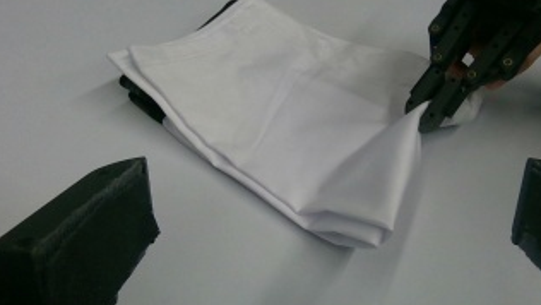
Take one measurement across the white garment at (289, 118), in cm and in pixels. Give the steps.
Physical size: about 23.6 cm
Opposite edges: (112, 54), (417, 164)
Size in pixels = sqrt((417 - 112)^2 + (164 - 54)^2) = 324 px
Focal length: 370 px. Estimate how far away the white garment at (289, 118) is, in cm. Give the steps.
Distance from the camera = focal length * physical size / size in pixels = 370 * 23.6 / 324 = 27.0 cm
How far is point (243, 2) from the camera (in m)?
0.364
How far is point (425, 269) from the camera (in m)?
0.216
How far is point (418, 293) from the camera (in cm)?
20.4
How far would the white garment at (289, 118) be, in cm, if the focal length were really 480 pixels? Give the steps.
Distance from the camera = focal length * physical size / size in pixels = 480 * 23.6 / 324 = 35.0 cm
